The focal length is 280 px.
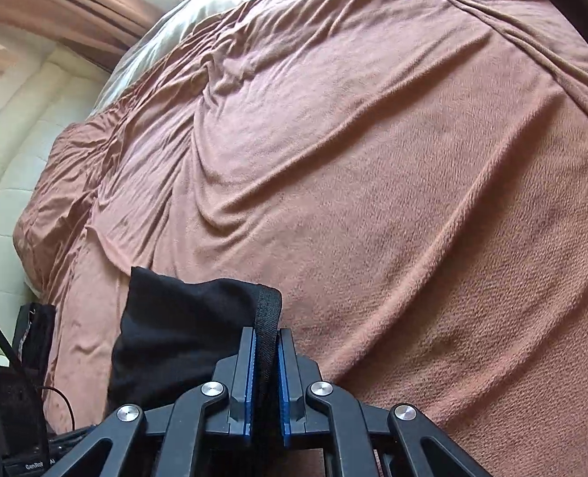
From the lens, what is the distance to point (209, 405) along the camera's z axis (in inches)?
2.46

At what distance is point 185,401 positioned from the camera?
6.2cm

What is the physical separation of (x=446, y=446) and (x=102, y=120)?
932 mm

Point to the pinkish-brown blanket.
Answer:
(358, 189)

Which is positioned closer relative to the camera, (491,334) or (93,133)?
(491,334)

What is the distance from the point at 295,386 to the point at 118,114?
815 millimetres

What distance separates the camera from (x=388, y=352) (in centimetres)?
11.1

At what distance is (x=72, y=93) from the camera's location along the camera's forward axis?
100.8cm

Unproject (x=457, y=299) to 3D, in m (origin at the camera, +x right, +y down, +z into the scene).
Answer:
(0.074, 0.025, 0.106)

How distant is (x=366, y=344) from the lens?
0.383ft

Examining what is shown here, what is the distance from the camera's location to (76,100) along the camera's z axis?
40.50 inches

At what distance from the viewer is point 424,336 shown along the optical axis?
0.106 meters

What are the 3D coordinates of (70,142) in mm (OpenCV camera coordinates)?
(-679, -327, 619)

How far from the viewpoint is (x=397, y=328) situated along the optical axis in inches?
4.45

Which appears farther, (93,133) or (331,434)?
(93,133)

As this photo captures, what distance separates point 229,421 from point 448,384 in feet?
0.289

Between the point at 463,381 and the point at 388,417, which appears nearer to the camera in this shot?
the point at 388,417
